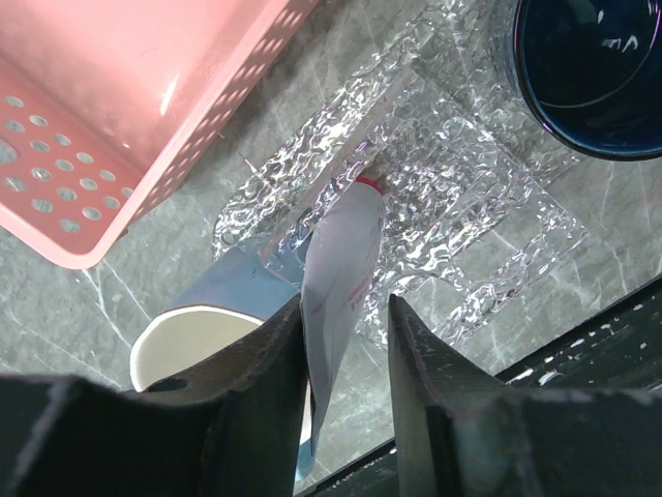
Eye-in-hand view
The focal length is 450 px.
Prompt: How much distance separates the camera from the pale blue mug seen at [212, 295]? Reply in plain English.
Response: In camera coordinates, the pale blue mug seen at [212, 295] has a depth of 17.7 centimeters.

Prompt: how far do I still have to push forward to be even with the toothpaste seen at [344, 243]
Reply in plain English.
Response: Depth-wise, along the approach, the toothpaste seen at [344, 243] lies in front of the fingers by 1.9 centimeters.

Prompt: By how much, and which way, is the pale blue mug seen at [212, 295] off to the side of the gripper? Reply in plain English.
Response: The left/right displacement of the pale blue mug seen at [212, 295] relative to the tool tip is 5.6 centimeters to the left.

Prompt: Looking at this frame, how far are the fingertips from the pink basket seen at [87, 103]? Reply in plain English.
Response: The gap from the gripper tips to the pink basket seen at [87, 103] is around 21.6 centimeters.

